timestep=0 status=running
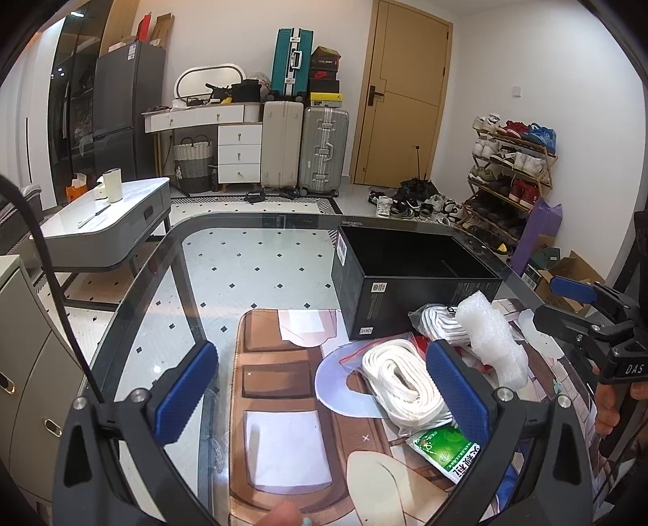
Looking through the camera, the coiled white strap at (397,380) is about 0.176 m away.
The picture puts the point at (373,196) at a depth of 1.928 m.
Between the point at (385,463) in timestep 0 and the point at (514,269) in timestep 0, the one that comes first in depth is the point at (385,463) in timestep 0.
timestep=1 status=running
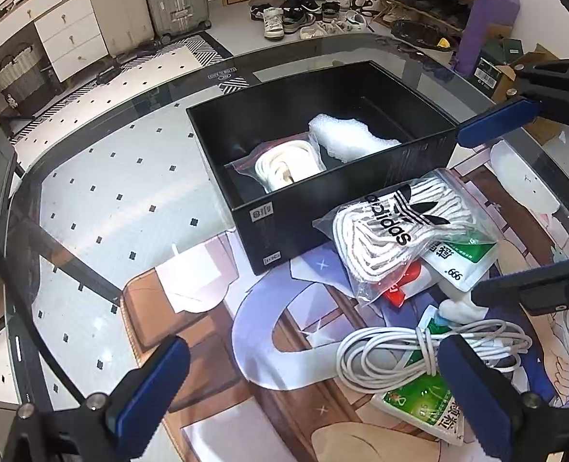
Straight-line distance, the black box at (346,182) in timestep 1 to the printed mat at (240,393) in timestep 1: 0.149 m.
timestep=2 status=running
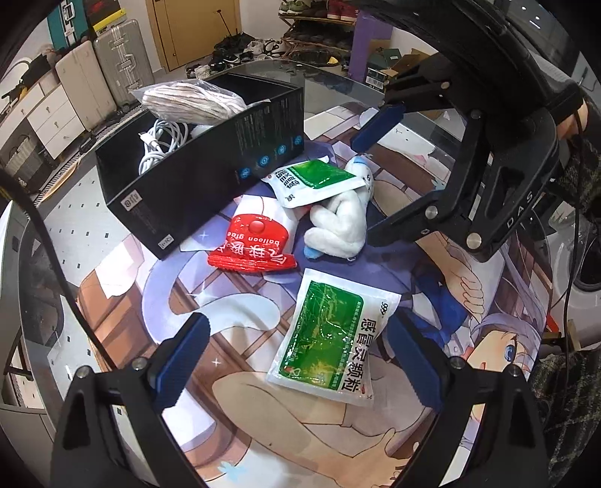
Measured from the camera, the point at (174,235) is 0.165 m away.
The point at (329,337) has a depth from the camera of 0.141 m.
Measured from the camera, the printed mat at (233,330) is 0.148 m away.
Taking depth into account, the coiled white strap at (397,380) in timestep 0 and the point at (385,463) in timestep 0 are 0.068 m apart.
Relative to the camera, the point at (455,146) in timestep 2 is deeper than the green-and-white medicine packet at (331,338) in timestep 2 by 0.121 m.
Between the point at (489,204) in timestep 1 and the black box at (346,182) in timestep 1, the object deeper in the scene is the point at (489,204) in timestep 1.
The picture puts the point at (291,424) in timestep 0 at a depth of 0.162 m.
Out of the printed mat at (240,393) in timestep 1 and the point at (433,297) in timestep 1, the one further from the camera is the point at (433,297) in timestep 1.
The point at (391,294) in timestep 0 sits 0.216 m from the camera.
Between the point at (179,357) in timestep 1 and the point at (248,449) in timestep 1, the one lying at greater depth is the point at (248,449) in timestep 1.
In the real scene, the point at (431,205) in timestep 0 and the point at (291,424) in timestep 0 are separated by 2.016 m, point to point.
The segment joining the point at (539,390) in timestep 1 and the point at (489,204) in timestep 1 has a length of 0.182 m.
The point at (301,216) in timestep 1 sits 0.177 m from the camera.
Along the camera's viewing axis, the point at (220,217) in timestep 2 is 0.189 m out.
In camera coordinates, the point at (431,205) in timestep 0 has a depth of 1.843 m.
